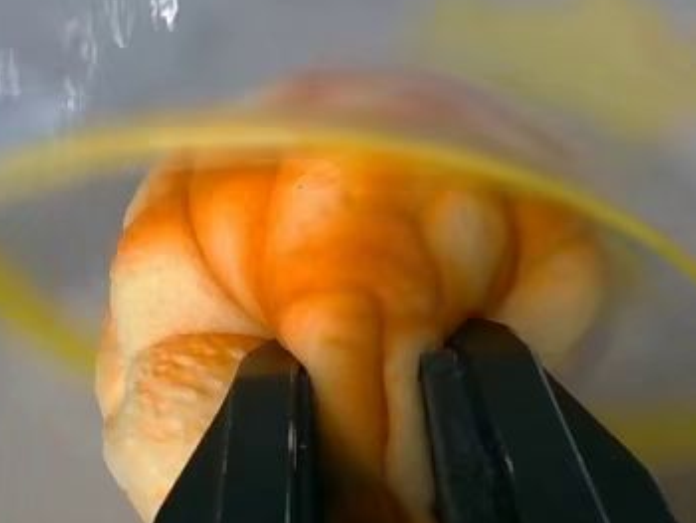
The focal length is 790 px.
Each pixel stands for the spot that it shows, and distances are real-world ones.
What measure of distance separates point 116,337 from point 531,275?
0.178ft

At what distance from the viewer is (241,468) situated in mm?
66

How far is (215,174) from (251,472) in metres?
0.045

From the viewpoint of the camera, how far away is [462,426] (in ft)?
0.232

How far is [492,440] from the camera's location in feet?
0.224

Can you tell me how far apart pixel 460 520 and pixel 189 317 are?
0.044 metres

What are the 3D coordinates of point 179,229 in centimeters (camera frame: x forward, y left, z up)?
(9.9, 2.1, 0.4)

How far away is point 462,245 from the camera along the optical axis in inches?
3.49

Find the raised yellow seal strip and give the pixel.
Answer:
(269,144)

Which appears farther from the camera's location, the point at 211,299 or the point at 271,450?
the point at 211,299

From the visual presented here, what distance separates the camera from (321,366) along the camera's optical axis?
7.7 centimetres

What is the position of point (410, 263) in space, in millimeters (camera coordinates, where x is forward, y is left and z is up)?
(84, -7, 0)

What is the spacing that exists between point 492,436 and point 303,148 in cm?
4.1

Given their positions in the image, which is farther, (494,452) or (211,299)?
(211,299)

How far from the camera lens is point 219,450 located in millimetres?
69

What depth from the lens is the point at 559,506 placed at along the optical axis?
0.063 m

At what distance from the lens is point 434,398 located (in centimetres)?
7.3
